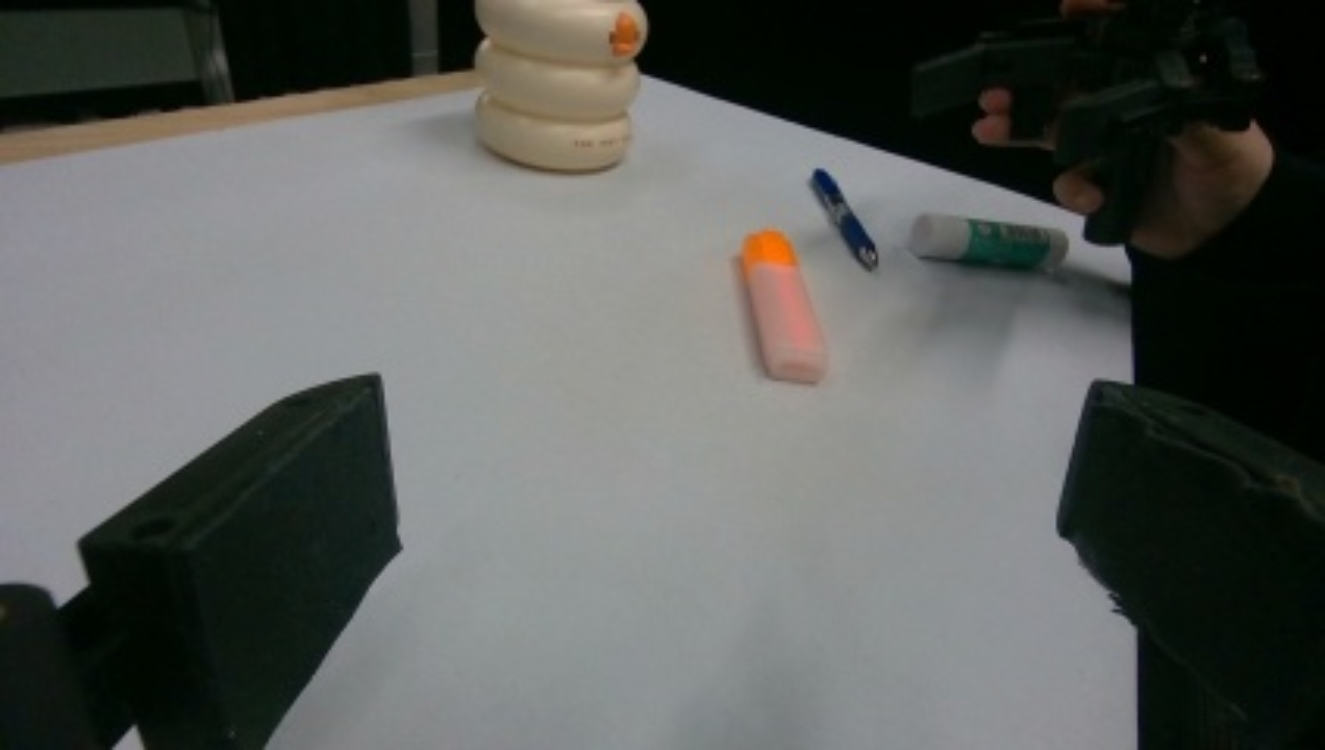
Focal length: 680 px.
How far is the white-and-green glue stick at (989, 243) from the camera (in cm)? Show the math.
Actual span: about 10.3 cm
Endpoints: (910, 234), (1068, 253)
Span in the image = sqrt((1068 - 910)^2 + (253 - 234)^2) = 159 px
Distance = focal length * actual span / span in the image = 680 * 10.3 / 159 = 44.1 cm
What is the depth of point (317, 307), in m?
0.271
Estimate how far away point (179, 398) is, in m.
0.218
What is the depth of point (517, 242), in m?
0.346
